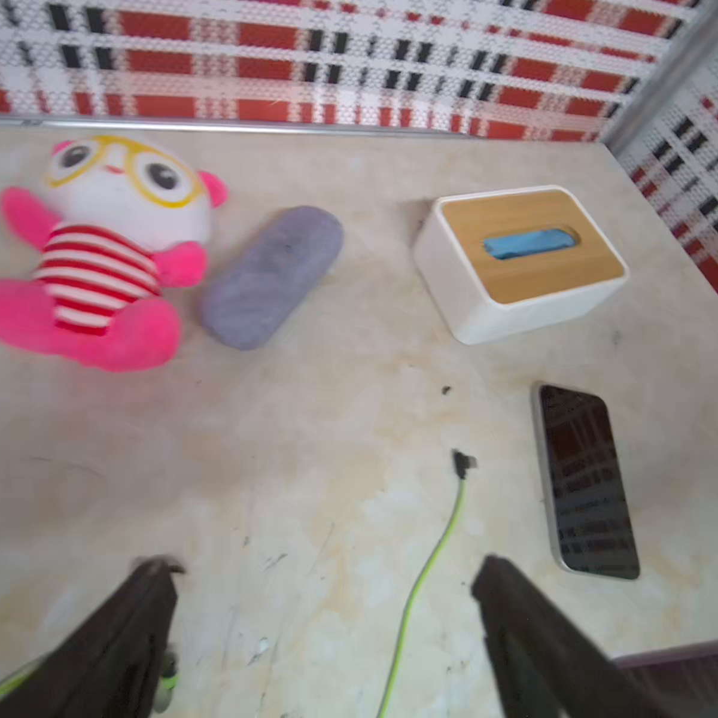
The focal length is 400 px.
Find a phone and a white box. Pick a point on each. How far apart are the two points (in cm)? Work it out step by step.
Phone: pixel (589, 522), depth ≈ 32.3 cm
White box: pixel (481, 320), depth ≈ 35.6 cm
Offset across the image ≈ 17.0 cm
Depth offset = 35.6 - 32.3 = 3.3 cm
Straight-line distance = √(offset across the image² + depth offset²) = √(17.0² + 3.3²) = 17.3 cm
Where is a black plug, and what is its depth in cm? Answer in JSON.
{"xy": [462, 462], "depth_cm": 33.0}
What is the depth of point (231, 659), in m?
0.243
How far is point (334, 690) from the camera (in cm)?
24.7
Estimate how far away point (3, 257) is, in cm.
33.4
